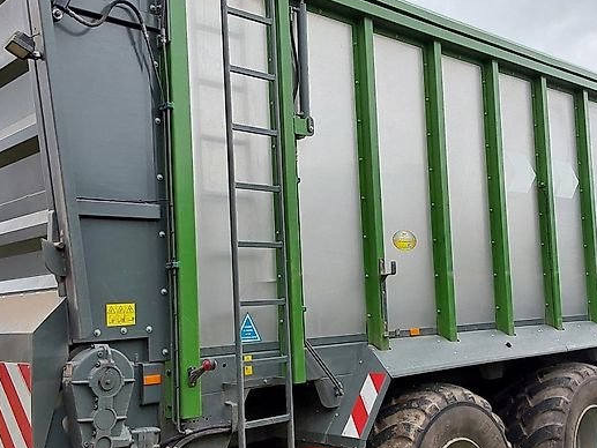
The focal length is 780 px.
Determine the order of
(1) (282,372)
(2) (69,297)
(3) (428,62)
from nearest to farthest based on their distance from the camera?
(2) (69,297)
(1) (282,372)
(3) (428,62)

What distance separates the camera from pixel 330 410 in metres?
4.03

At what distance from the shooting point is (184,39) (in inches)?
142

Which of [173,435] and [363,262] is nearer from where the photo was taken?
[173,435]

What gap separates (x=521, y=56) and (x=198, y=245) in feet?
9.97

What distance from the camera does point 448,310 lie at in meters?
4.65

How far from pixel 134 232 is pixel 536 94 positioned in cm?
343

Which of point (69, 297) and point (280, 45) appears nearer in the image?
point (69, 297)

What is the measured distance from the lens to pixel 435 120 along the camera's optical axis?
15.7 feet

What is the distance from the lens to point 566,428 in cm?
499

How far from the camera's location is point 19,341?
3.22m

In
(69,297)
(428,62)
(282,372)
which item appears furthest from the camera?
(428,62)

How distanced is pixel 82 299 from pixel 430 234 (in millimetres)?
2280

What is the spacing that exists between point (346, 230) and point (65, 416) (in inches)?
70.1

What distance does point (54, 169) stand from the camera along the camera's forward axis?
322cm

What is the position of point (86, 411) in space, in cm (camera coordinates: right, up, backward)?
(-86, -76, -314)

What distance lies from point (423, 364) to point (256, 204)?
1.34m

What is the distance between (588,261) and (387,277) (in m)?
2.29

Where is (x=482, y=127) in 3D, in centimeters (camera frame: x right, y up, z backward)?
(122, 64, -521)

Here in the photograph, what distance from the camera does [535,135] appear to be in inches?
221

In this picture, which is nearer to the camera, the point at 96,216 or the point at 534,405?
the point at 96,216

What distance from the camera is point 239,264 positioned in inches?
146

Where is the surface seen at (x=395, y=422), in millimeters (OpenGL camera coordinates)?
(514, -1049, -4085)
